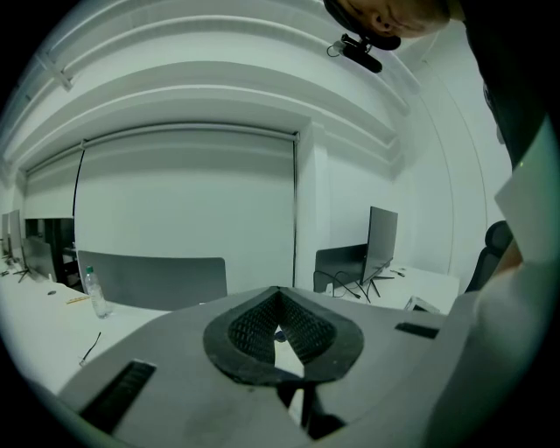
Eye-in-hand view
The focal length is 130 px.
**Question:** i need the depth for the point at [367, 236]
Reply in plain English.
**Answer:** From the viewpoint of this photo, the point at [367, 236] is 879 millimeters away.

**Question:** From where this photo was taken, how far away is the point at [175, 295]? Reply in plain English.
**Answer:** Looking through the camera, the point at [175, 295] is about 414 millimeters away.

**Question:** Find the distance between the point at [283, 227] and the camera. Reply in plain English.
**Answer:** The point at [283, 227] sits 862 millimeters from the camera.

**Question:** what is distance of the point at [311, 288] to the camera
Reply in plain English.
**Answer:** The point at [311, 288] lies at roughly 690 millimeters from the camera.

